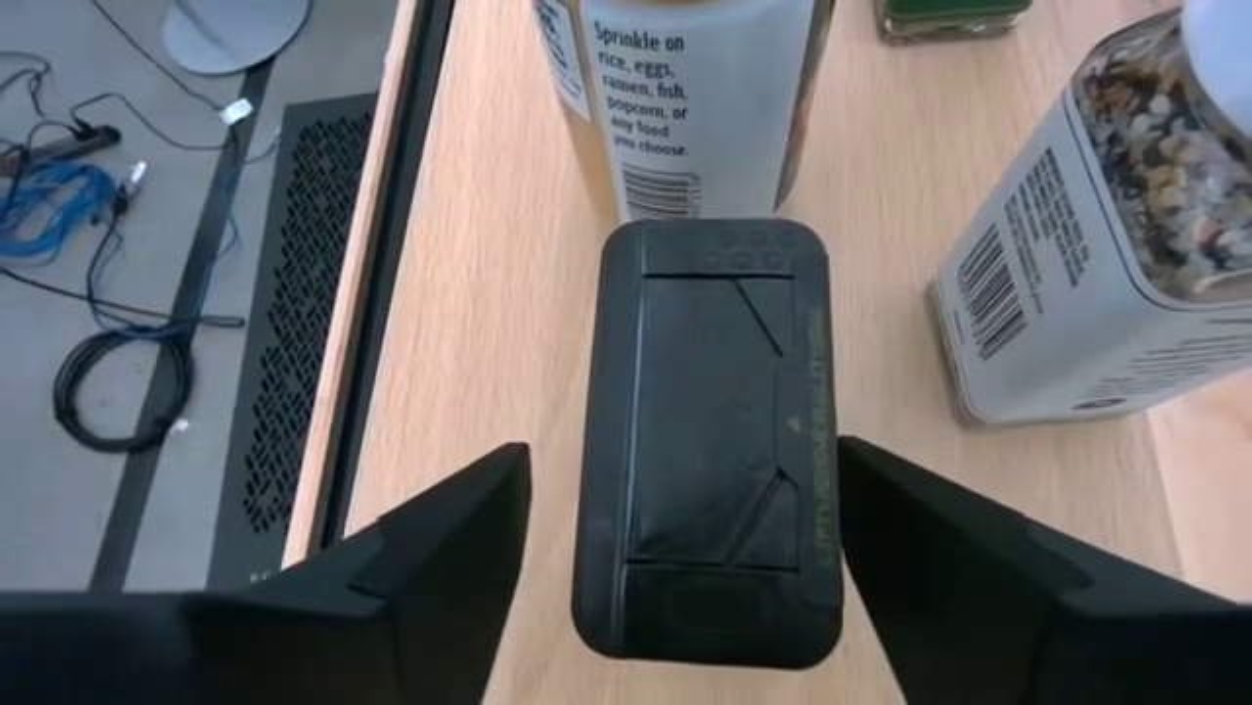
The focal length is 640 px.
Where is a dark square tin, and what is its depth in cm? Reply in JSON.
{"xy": [715, 441], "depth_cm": 7.5}
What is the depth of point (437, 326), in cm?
17.6
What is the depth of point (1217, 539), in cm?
26.8
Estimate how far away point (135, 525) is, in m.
1.227
